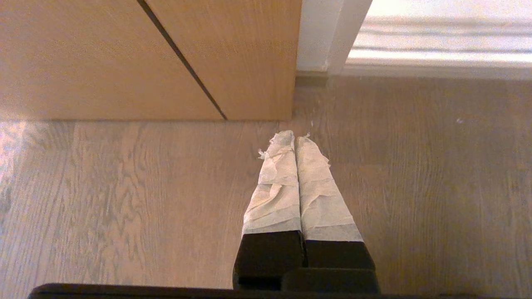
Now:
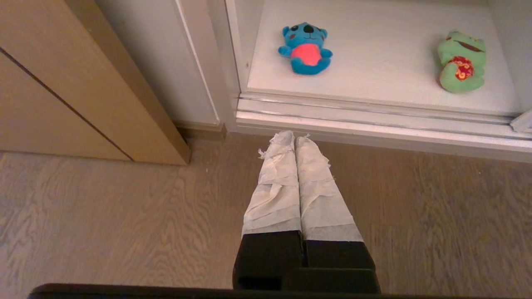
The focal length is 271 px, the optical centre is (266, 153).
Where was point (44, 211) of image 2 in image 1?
[141, 184]
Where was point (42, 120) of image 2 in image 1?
[143, 85]
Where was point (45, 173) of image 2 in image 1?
[127, 142]
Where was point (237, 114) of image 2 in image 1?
[350, 53]
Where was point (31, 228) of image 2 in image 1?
[134, 202]
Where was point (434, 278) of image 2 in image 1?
out of view
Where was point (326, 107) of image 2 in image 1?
[456, 35]
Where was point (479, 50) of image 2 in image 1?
out of view
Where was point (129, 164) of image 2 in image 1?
[221, 124]
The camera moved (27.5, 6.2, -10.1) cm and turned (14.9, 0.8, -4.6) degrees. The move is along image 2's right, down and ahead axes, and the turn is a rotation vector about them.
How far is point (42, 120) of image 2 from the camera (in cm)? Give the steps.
In image 1: (143, 85)
Lens distortion: small
Without the rotation = (143, 85) rotated by (-14.9, -0.8, 4.6) degrees = (146, 147)
Shift in x = 146 - 42 = 104 px
Pixels from centre = 146 - 266 = -120 px
Depth = (focal length * move right - pixels from centre * move ahead) / shift = (271 * 27.5 - (-120) * (-10.1)) / 104 = (7452.5 - 1212) / 104 = 6240.5 / 104 = 60.0 cm
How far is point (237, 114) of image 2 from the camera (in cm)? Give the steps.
In image 1: (350, 53)
Lens distortion: small
Without the rotation = (350, 53) rotated by (-14.9, -0.8, 4.6) degrees = (346, 134)
Shift in x = 346 - 237 = 109 px
Pixels from centre = 346 - 266 = 80 px
Depth = (focal length * move right - pixels from centre * move ahead) / shift = (271 * 27.5 - 80 * (-10.1)) / 109 = (7452.5 - (-808)) / 109 = 8260.5 / 109 = 75.8 cm
